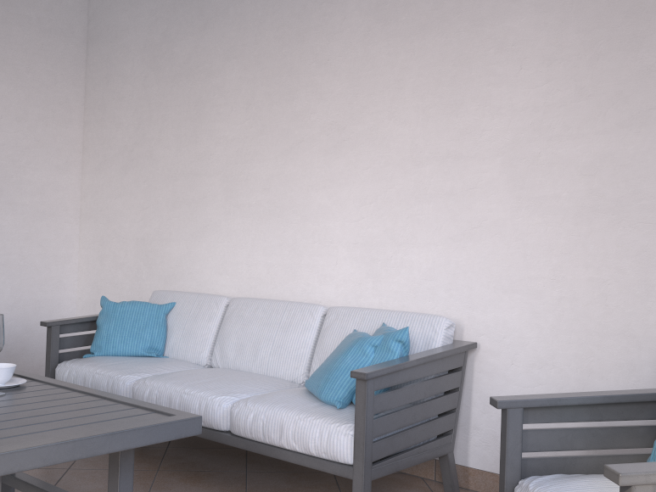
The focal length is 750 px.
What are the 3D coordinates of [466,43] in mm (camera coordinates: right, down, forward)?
(618, -905, 3384)

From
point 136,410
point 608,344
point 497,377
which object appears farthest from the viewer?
point 497,377

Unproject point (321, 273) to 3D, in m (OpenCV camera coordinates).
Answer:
(-0.04, 0.14, 3.87)

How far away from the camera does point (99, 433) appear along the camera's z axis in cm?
212

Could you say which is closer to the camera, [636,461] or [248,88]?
[636,461]

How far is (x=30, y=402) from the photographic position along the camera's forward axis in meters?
2.53

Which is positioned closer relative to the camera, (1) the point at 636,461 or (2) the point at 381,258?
(1) the point at 636,461

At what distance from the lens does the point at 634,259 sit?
290 cm

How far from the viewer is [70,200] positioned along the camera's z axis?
522cm

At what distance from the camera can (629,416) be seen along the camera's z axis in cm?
229

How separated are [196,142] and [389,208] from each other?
148 centimetres

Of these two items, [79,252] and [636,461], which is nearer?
[636,461]

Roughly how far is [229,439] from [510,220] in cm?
150

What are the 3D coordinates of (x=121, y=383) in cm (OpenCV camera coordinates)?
(-99, 66, 358)

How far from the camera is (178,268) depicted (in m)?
4.58

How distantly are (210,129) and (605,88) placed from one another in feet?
7.56

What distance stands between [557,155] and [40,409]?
219cm

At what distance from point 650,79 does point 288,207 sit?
188cm

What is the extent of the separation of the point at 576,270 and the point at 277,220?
1.66m

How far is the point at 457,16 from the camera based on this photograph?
3413mm

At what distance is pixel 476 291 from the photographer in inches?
130

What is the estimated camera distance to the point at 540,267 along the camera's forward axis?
314 centimetres

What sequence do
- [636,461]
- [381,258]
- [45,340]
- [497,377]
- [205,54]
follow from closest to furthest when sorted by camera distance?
[636,461] < [497,377] < [381,258] < [205,54] < [45,340]
